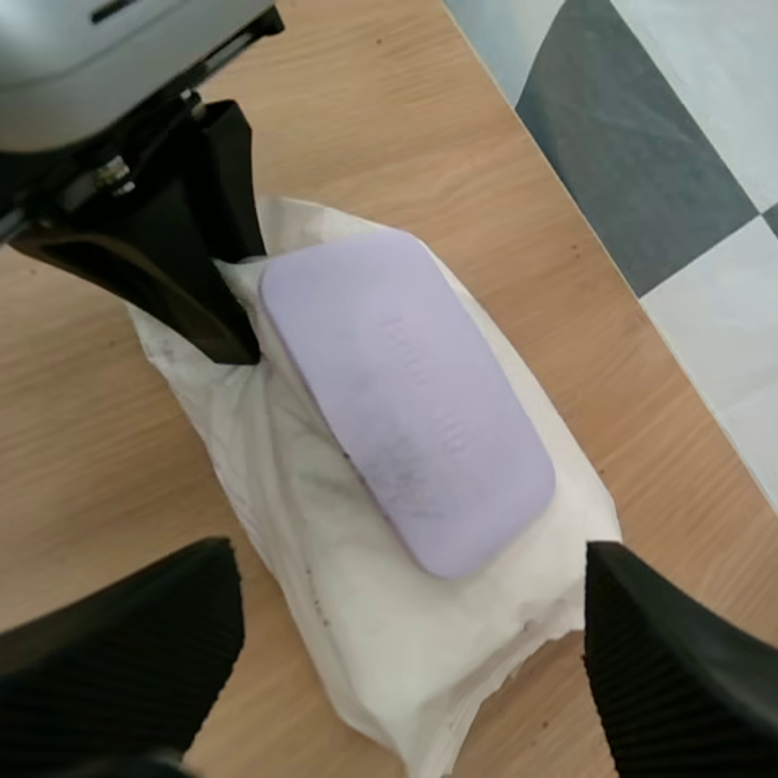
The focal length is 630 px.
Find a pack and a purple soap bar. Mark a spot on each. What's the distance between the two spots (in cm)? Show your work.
Pack: at (449, 650), depth: about 19.3 cm
Purple soap bar: at (407, 407), depth: about 20.2 cm
Gap across the image: about 7.6 cm
Depth gap = 20.2 - 19.3 = 0.9 cm
Distance = sqrt(gap across the image^2 + depth gap^2) = sqrt(7.6^2 + 0.9^2) = 7.7 cm
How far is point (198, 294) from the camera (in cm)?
19.1
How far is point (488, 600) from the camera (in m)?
0.202
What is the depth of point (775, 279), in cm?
32.8
